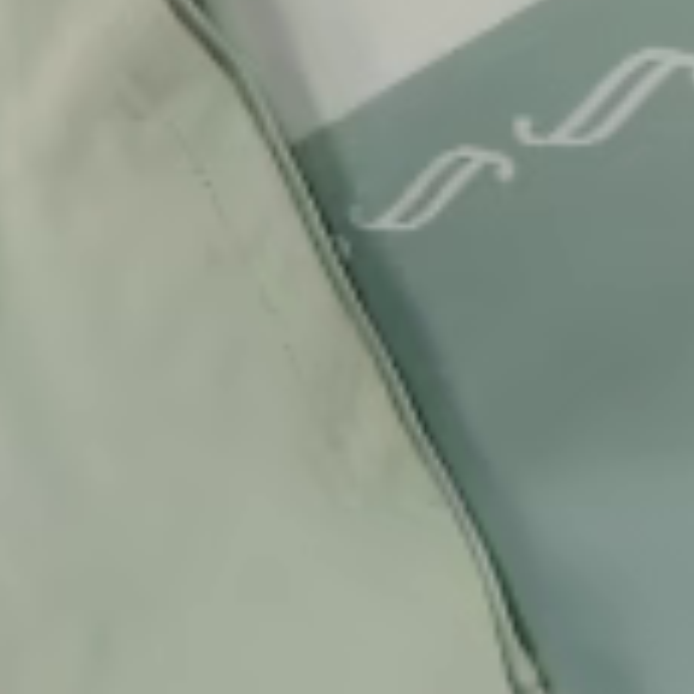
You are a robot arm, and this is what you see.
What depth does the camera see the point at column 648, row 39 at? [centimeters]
22.5 centimeters
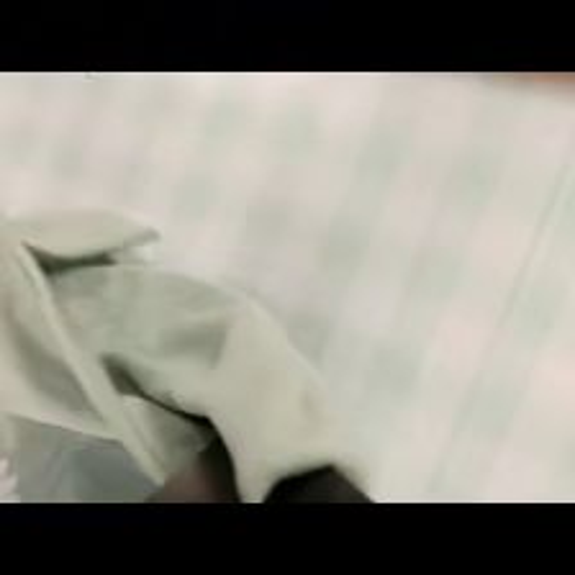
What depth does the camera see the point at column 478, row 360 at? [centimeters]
44.5 centimeters
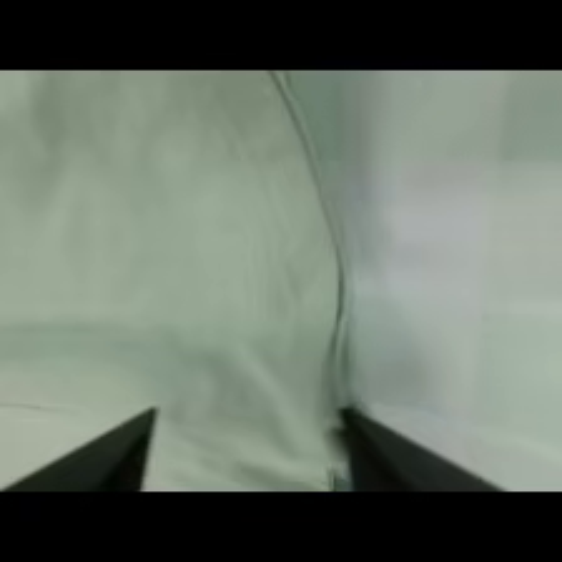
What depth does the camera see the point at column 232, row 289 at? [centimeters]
22.3 centimeters
